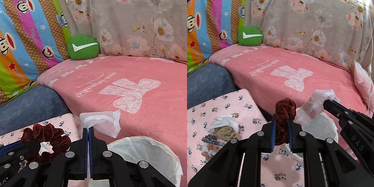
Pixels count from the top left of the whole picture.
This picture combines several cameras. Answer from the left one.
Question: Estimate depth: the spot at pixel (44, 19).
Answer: 89.9 centimetres

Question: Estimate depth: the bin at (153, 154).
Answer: 29.6 centimetres

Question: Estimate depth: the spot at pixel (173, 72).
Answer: 53.8 centimetres

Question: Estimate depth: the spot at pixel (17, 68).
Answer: 85.2 centimetres

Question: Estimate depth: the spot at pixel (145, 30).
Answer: 71.2 centimetres

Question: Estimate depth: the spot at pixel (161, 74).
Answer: 55.6 centimetres

